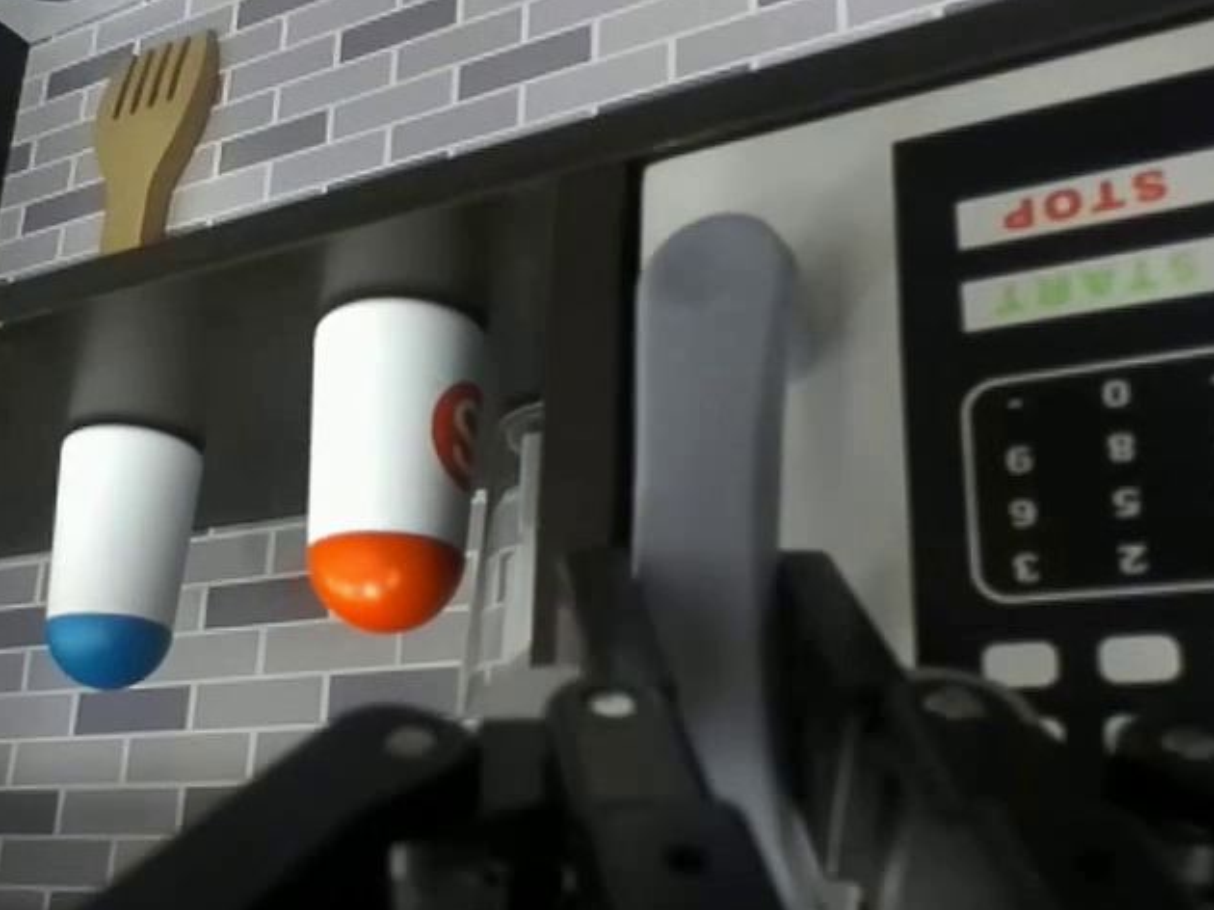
If the two objects switched spots, which would shift left in the camera's view, the orange cap at (x=380, y=573) or the blue cap at (x=106, y=646)? the orange cap
To make the blue cap at (x=106, y=646) bump the orange cap at (x=380, y=573) by a sideways shove, should the shove go leftward or rightward, as the camera sees it? rightward
